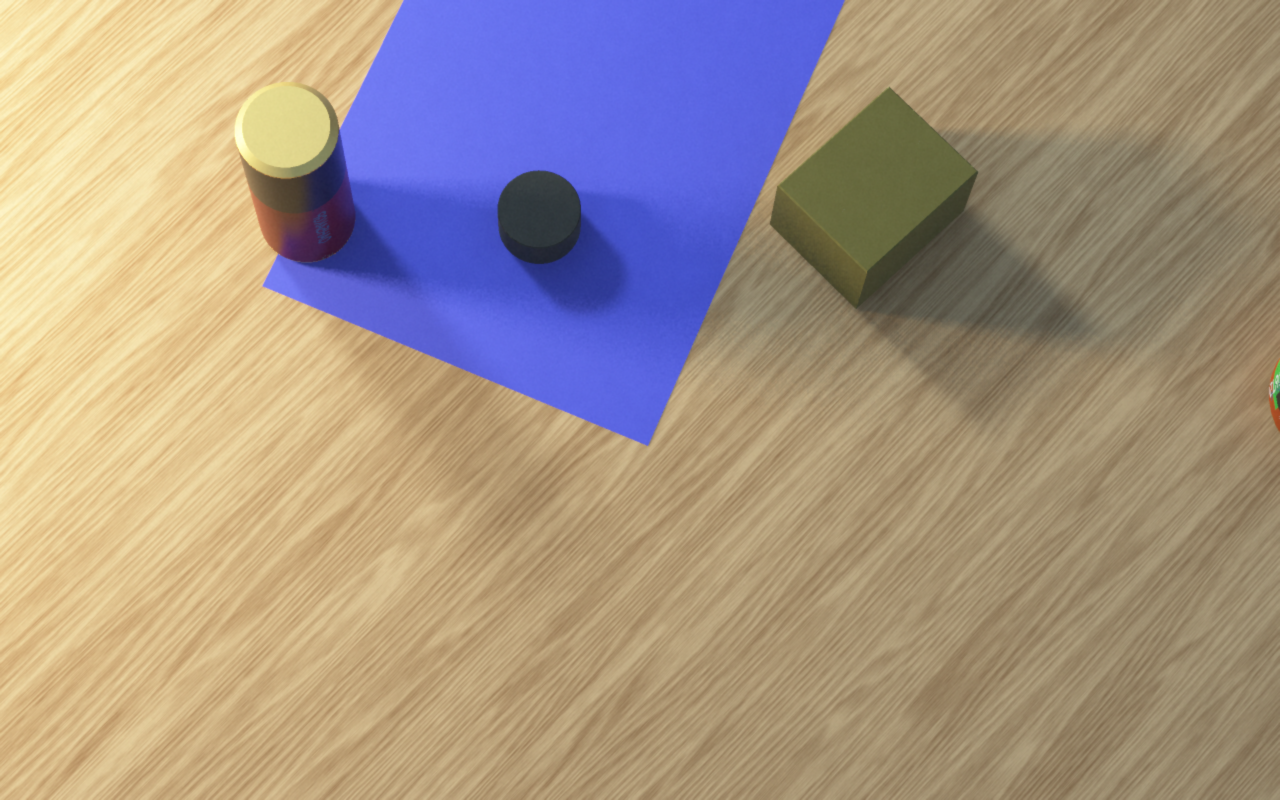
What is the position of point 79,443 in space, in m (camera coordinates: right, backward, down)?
(-0.303, -1.538, 0.024)

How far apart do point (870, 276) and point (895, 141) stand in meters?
0.07

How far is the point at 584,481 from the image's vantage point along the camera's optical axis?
5.052ft

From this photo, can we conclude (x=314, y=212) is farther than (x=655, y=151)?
No

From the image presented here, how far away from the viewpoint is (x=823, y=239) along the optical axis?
1.53 meters

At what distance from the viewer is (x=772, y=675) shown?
1.51 metres

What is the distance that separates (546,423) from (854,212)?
7.96 inches

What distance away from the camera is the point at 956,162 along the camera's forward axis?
5.040 feet

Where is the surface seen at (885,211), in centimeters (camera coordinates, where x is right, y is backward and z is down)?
(13.2, -152.7, -10.1)

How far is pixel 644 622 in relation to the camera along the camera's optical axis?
1.52m

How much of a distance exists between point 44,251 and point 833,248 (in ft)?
1.43

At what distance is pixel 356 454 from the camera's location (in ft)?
5.05

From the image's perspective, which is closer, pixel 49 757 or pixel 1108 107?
pixel 49 757

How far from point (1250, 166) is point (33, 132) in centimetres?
68.4

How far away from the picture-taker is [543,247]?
1551mm

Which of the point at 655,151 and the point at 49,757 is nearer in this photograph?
the point at 49,757

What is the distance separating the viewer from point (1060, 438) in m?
1.55

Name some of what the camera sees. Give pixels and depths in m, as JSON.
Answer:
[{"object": "can", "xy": [296, 171], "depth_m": 1.447}]
